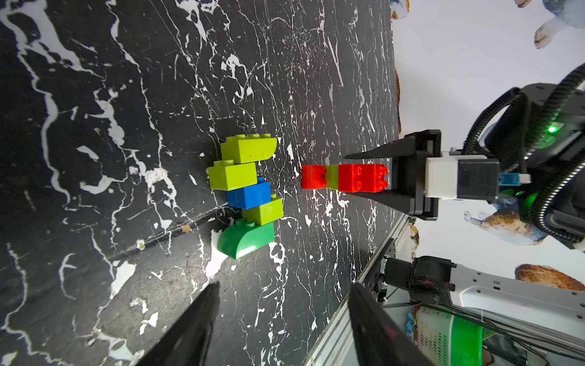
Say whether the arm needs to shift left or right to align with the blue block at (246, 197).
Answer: left
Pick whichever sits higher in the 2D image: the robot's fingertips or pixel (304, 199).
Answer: pixel (304, 199)
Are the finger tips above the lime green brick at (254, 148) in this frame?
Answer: no
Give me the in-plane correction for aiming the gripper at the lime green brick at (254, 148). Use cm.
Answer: left by 2.8, up by 2.8
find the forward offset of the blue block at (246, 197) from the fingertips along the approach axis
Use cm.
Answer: 9.2
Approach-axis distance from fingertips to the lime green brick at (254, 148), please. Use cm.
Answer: 11.6
